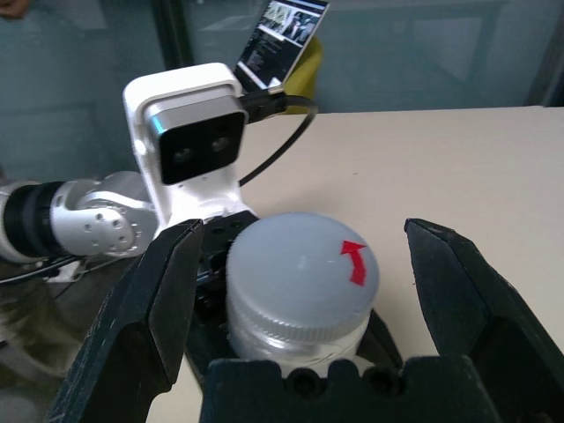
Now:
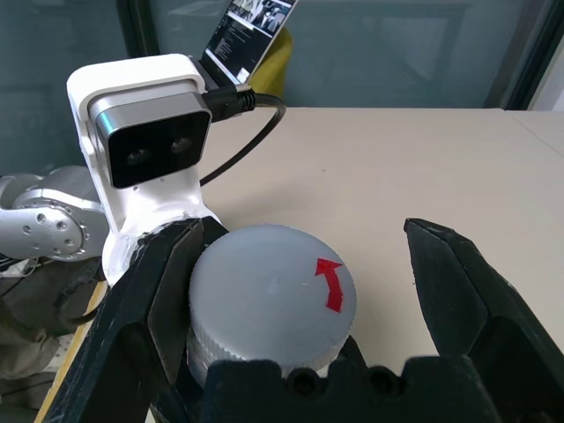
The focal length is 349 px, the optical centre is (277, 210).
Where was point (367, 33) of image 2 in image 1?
[398, 36]
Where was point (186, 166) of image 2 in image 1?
[225, 165]
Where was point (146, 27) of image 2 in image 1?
[182, 44]
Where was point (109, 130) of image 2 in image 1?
[160, 132]
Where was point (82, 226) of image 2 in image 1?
[133, 225]
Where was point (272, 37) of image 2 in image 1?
[302, 46]
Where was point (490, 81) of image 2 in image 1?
[530, 78]
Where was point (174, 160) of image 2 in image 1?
[215, 158]
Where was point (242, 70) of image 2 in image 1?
[274, 79]
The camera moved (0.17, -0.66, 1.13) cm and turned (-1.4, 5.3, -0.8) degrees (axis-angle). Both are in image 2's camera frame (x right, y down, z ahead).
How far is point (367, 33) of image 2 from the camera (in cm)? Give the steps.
Same point in image 1: (398, 36)
Lens distortion: small
Corrected for the turn = (398, 36) rotated by (1.4, -5.3, 0.8) degrees = (367, 32)
Disparity in y = 32 − 33 = -1 px, too small to triangulate
Depth by eye ≈ 84.5 cm
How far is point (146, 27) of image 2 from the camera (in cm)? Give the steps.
Same point in image 1: (182, 44)
Lens distortion: small
Corrected for the turn = (182, 44) rotated by (1.4, -5.3, 0.8) degrees = (147, 27)
Disparity in x = 147 − 146 = 1 px, too small to triangulate
Depth by eye ≈ 79.2 cm
